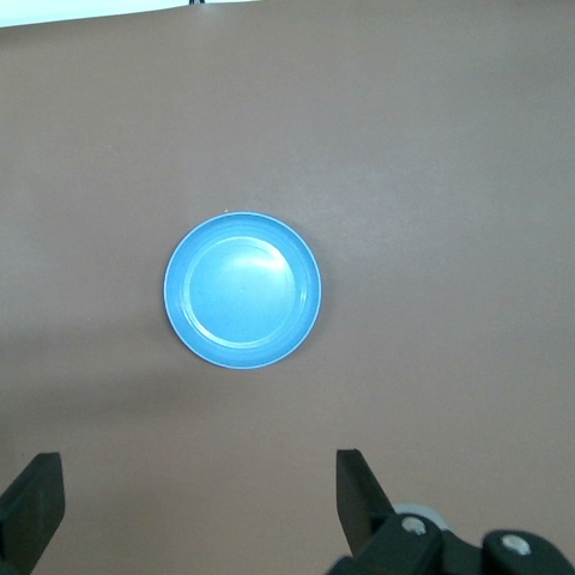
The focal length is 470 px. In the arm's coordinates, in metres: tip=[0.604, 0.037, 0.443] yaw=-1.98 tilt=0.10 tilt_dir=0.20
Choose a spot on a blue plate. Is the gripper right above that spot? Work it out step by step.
Blue plate: pixel (242, 282)
Where the gripper would land: (238, 323)
Error right in the picture: about 0.006 m
Error up in the picture: about 0.052 m
Picture right, in the arm's axes = (cos(yaw), sin(yaw)) = (cos(-1.98), sin(-1.98)) = (-0.398, -0.917)
Picture up, in the arm's axes = (-sin(yaw), cos(yaw)) = (0.917, -0.398)
Move = error right * picture right + error up * picture up = 0.006 * (-0.398, -0.917) + 0.052 * (0.917, -0.398) = (0.045, -0.026) m
Goal = tip + move = (0.604, 0.037) + (0.045, -0.026) = (0.649, 0.011) m
Distance to move = sqrt(0.045^2 + (-0.026)^2) = 0.052 m
Lined up (within 0.02 m)? 0.052 >= 0.02, so no
